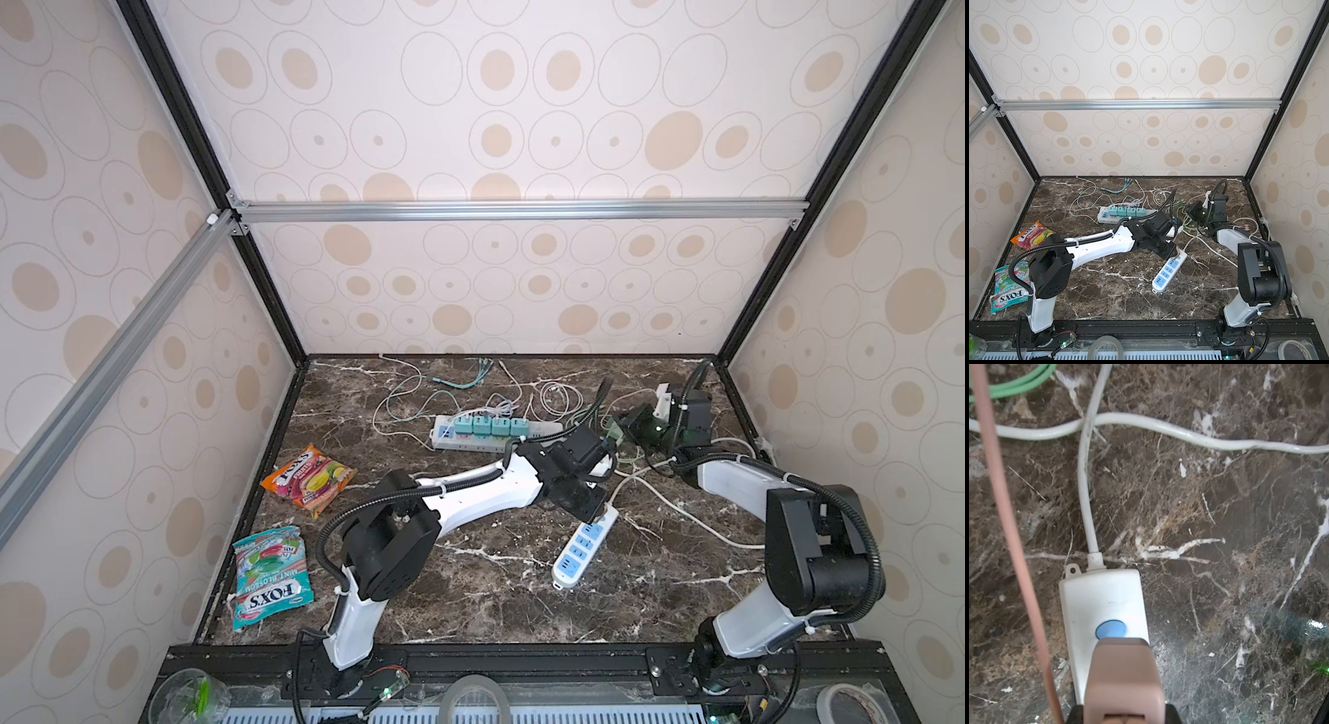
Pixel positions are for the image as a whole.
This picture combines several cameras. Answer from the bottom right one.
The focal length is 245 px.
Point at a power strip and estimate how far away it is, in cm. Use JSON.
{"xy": [1101, 604], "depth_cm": 15.4}
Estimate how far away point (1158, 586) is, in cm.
19.7
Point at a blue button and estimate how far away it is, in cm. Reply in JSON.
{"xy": [1110, 630], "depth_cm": 15.4}
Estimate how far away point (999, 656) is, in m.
0.161
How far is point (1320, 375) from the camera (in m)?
0.261
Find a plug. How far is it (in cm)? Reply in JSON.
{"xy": [1123, 702], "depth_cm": 7.0}
